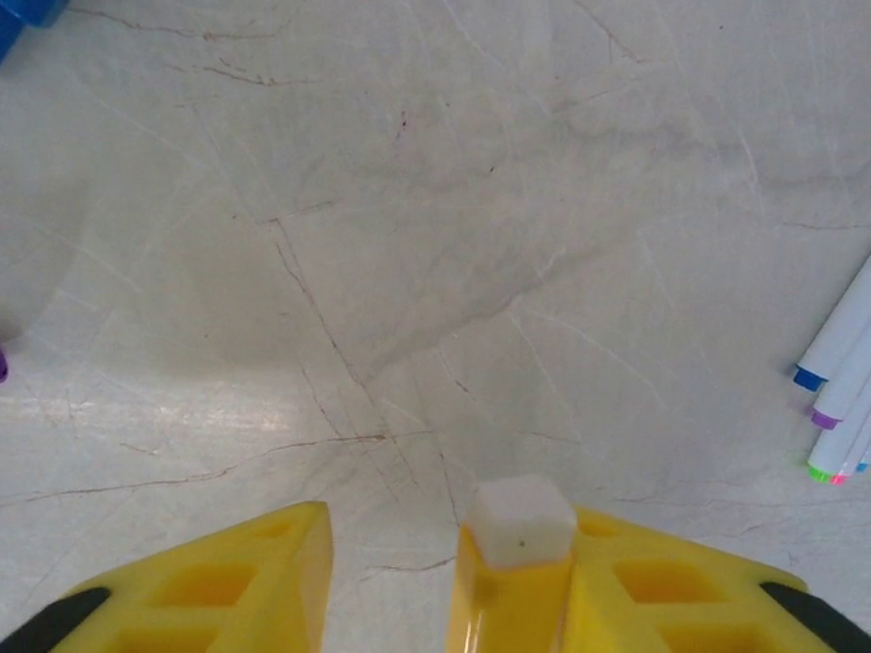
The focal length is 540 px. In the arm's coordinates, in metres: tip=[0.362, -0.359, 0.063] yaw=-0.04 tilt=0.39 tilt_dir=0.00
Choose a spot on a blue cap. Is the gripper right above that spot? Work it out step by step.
Blue cap: at (806, 380)
Going straight down, the gripper lands at: (432, 530)
Offset right in the image: about 0.143 m
Offset up in the image: about -0.017 m, after correcting for the viewing angle (in raw pixels, the point is above the landing spot)
Image right, in the arm's axes = (cos(yaw), sin(yaw)) = (cos(-0.04), sin(-0.04)) = (0.999, -0.040)
Image up, in the arm's axes = (-sin(yaw), cos(yaw)) = (0.040, 0.999)
Move = offset right * image right + offset up * image up = 0.143 * (0.999, -0.040) + (-0.017) * (0.040, 0.999) = (0.142, -0.023) m
Goal = tip + move = (0.362, -0.359) + (0.142, -0.023) = (0.504, -0.382) m
Distance to move = sqrt(0.142^2 + (-0.023)^2) = 0.144 m
Lined up (within 0.02 m)? 0.144 >= 0.02, so no
